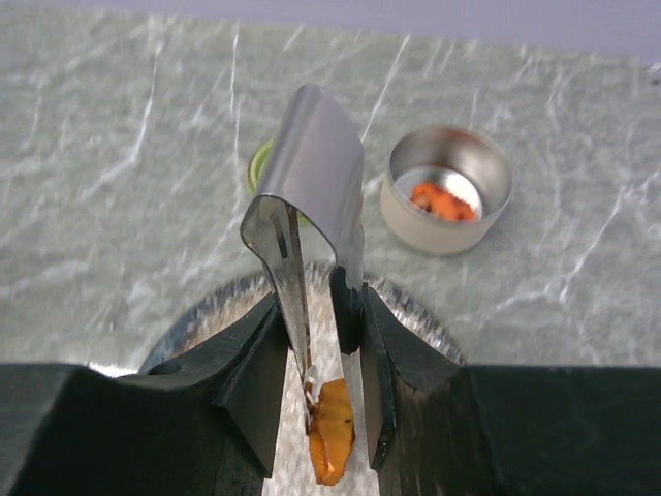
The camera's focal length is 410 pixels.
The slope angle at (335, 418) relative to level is 6 deg.
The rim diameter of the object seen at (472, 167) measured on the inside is 10.9 cm.
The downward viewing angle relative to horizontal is 62 deg.
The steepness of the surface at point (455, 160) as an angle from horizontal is 80 deg.
